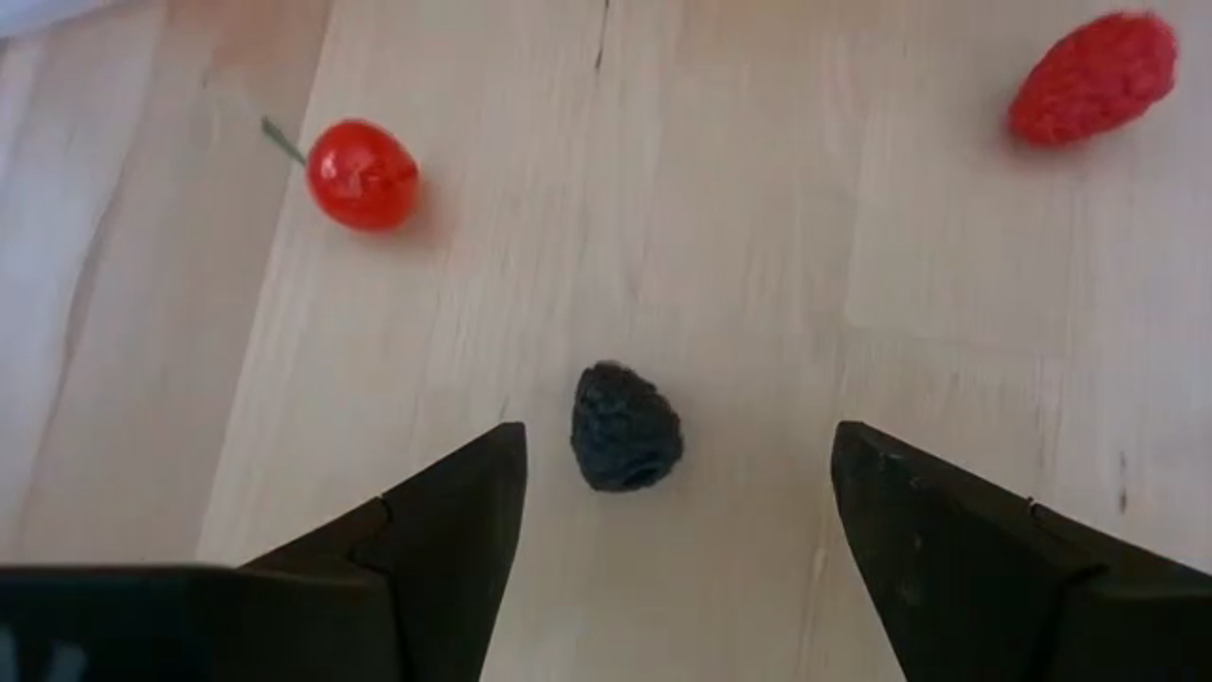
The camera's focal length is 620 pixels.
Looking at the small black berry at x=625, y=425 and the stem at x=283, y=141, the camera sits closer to the small black berry.
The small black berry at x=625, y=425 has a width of 22 millimetres.
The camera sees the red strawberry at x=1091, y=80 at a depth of 125 millimetres.
